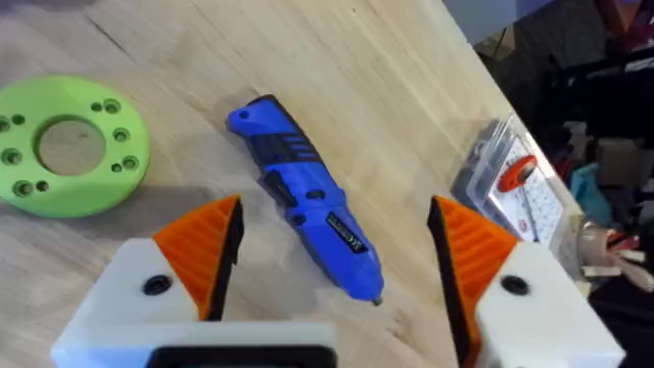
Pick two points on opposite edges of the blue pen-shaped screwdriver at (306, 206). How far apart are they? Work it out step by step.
Physical span ~ 5.1 cm
Endpoints: (286, 220), (337, 186)
Span in the image = sqrt((337 - 286)**2 + (220 - 186)**2) = 61 px
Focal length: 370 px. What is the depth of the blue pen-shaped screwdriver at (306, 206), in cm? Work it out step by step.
Depth = focal length * physical span / span in the image = 370 * 5.1 / 61 = 30.9 cm
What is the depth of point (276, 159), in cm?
29.3
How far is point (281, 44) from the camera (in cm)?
33.4
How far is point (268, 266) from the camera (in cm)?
32.2
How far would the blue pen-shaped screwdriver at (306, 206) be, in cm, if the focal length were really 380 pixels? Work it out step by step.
Depth = focal length * physical span / span in the image = 380 * 5.1 / 61 = 31.8 cm
